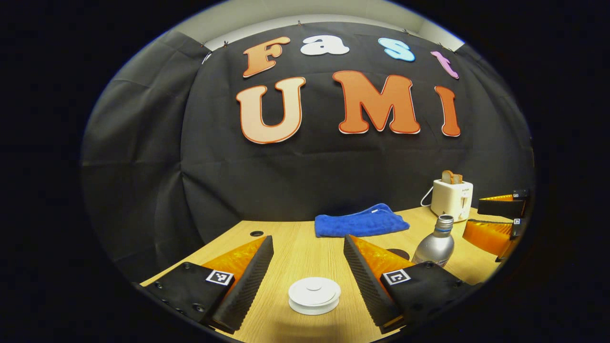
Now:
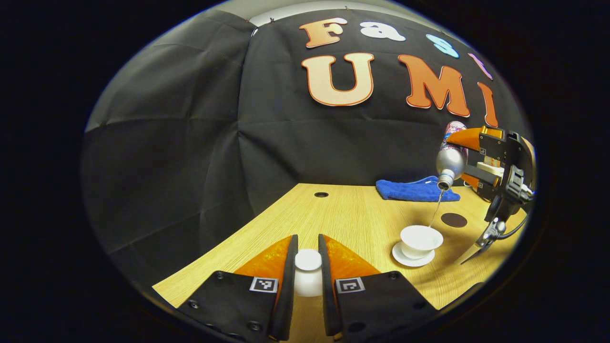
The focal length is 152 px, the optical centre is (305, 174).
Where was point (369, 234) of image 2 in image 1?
[281, 278]
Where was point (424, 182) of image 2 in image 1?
[370, 211]
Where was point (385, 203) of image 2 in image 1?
[317, 241]
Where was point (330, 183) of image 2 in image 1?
[270, 220]
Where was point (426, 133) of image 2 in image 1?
[364, 161]
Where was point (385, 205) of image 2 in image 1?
[317, 243]
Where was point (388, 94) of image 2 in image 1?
[319, 123]
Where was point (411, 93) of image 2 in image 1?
[345, 118]
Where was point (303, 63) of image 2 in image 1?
[237, 96]
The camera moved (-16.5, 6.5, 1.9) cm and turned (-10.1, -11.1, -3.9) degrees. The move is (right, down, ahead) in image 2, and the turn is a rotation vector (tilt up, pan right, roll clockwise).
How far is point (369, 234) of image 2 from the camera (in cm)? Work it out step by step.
Same point in image 1: (281, 278)
Lens distortion: too large to triangulate
Estimated depth ≈ 31.1 cm
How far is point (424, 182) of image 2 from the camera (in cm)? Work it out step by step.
Same point in image 1: (370, 211)
Lens distortion: too large to triangulate
Estimated depth ≈ 55.7 cm
